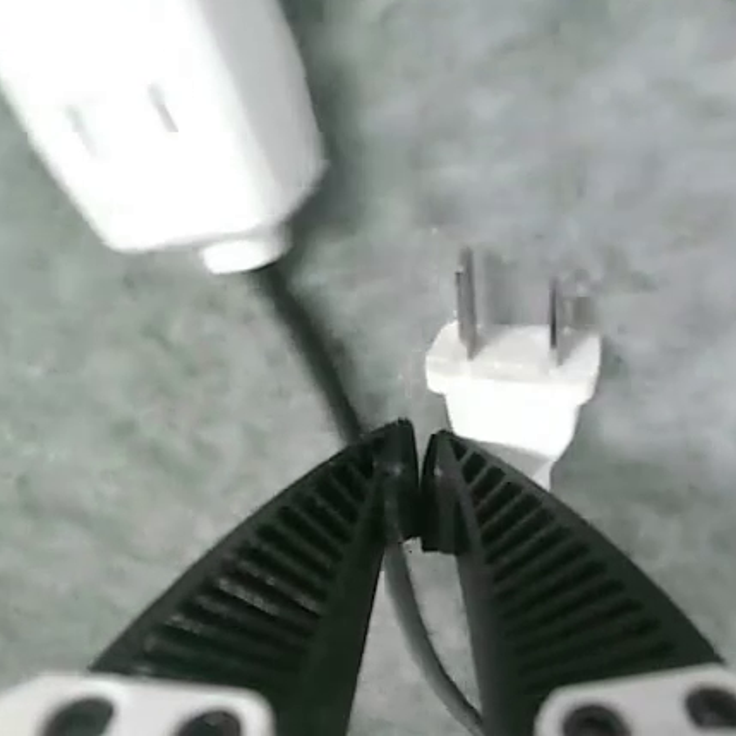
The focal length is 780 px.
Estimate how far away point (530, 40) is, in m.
0.099
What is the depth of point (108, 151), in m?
0.097
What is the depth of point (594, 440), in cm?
12.9
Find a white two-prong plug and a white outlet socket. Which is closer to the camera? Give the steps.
White two-prong plug: at (513, 381), depth ≈ 11.1 cm
White outlet socket: at (143, 76), depth ≈ 9.0 cm
Comparison: 9.0 < 11.1
Answer: white outlet socket
